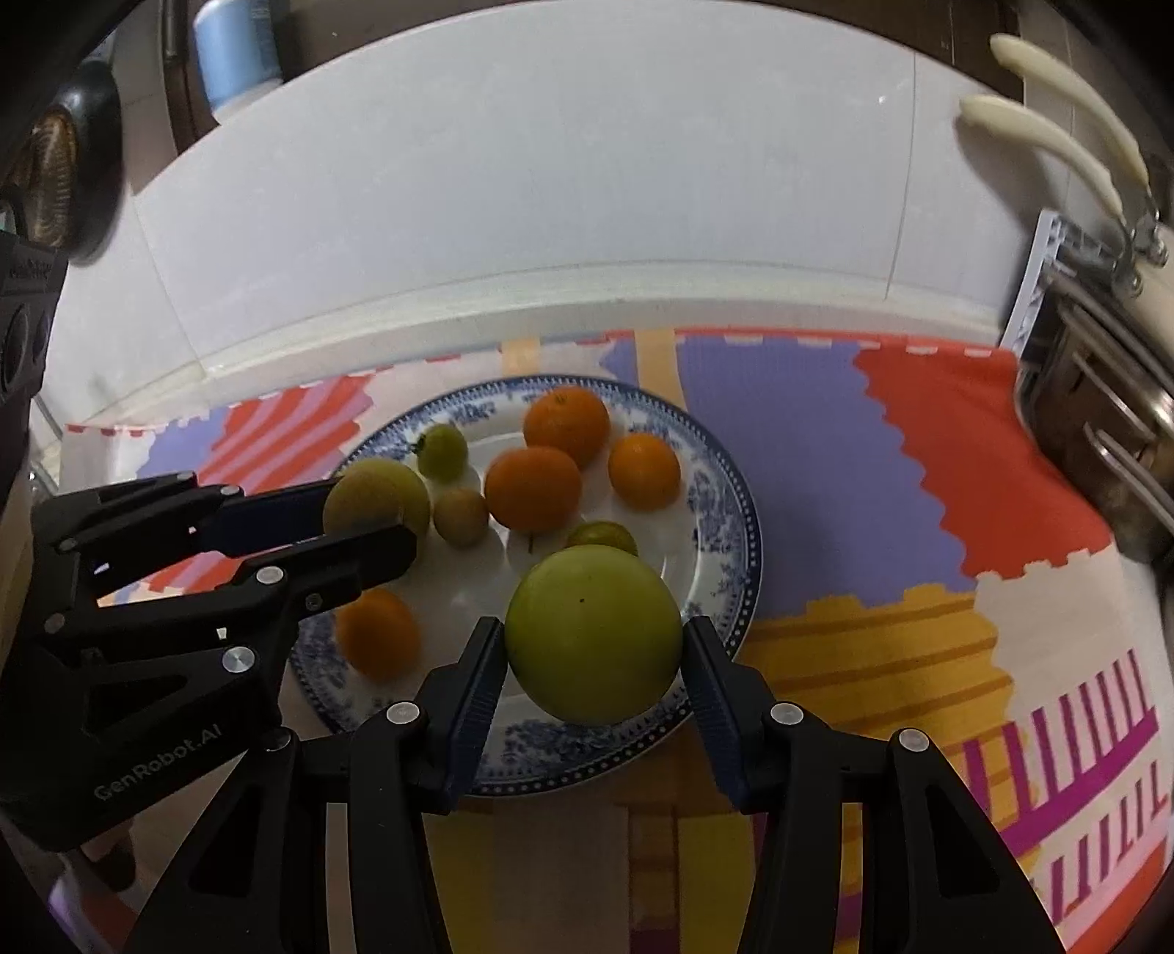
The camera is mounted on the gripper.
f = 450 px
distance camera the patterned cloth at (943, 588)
roughly 15.9 centimeters
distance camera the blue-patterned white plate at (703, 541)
roughly 17.8 centimeters
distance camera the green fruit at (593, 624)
roughly 10.0 centimeters
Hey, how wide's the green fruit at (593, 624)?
roughly 4.4 centimeters
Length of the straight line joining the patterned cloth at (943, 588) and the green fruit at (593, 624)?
roughly 17.2 centimeters
